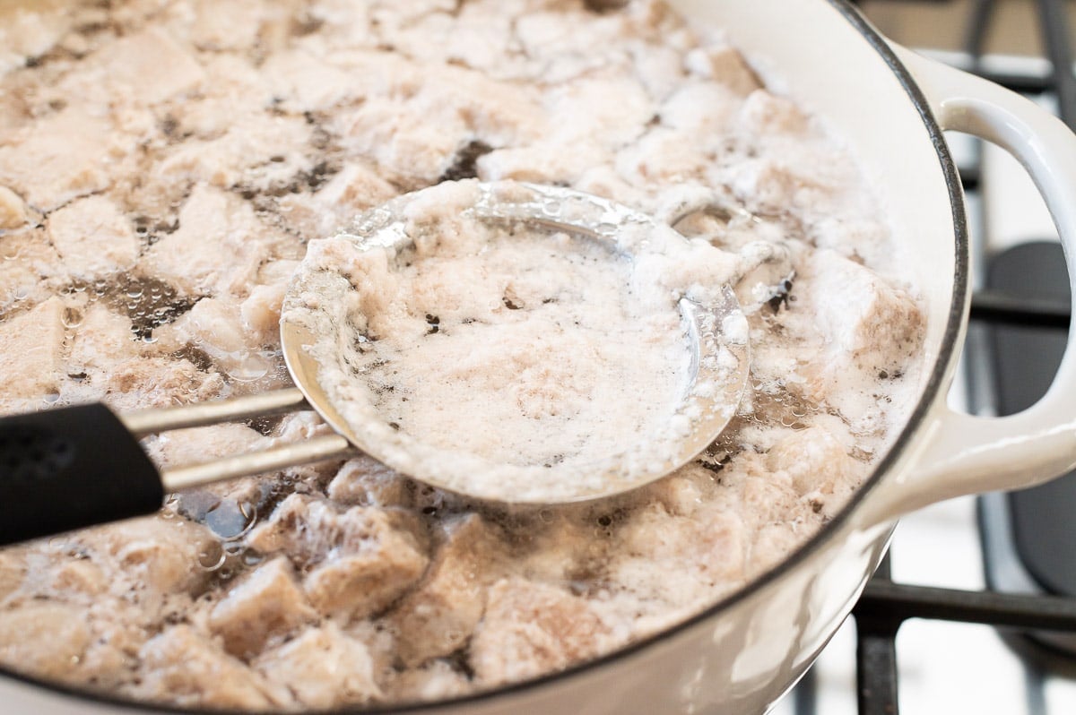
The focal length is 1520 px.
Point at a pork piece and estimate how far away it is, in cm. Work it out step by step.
Pixel: (343, 553)
Edges: (259, 525), (414, 581)
Size in pixels = √((414 - 259)² + (581 - 525)²) = 165 px
Real size ≈ 3.8 cm
Depth = focal length × real size / size in pixels = 1520 × 3.8 / 165 = 35.0 cm
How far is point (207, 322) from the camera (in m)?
0.410
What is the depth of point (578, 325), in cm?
41.0
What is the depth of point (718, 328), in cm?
40.2
